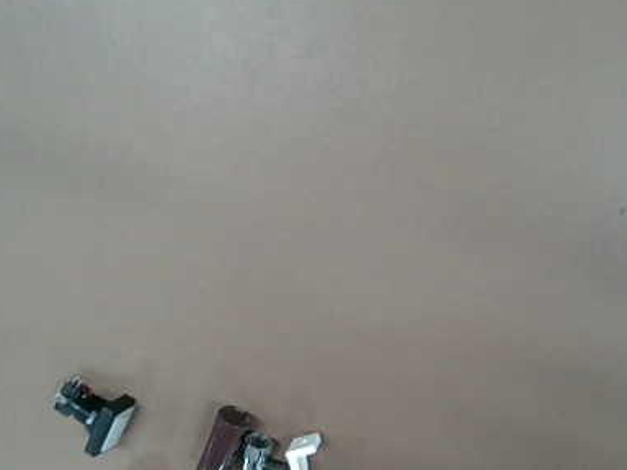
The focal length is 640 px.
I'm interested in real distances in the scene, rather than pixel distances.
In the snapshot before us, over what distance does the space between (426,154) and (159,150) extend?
21.0 cm

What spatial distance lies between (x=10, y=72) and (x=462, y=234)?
37.7 centimetres

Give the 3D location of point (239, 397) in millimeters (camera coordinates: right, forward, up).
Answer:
(-63, 543, -141)

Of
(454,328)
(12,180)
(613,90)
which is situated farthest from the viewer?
(12,180)

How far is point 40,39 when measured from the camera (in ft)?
1.697

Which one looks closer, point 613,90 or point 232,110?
point 613,90

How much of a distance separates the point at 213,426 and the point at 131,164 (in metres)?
0.233

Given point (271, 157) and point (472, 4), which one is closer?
point (472, 4)

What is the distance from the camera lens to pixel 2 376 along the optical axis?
57.9 cm

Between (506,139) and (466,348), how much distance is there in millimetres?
167

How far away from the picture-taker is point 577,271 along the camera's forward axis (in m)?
0.475

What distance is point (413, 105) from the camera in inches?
18.74

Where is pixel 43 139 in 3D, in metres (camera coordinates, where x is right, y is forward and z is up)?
(-0.216, 0.532, 0.075)

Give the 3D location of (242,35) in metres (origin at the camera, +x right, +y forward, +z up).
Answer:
(-0.052, 0.489, 0.148)

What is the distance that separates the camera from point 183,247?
527 millimetres

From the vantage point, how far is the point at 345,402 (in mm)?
527

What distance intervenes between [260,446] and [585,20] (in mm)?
418

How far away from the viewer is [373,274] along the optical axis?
50.4 centimetres

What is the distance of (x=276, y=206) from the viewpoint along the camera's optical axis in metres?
0.508

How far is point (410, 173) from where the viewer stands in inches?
19.10

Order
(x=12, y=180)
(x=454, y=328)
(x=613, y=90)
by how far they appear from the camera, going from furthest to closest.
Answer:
(x=12, y=180), (x=454, y=328), (x=613, y=90)

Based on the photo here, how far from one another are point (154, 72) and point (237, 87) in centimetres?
6.6

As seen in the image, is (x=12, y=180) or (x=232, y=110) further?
(x=12, y=180)
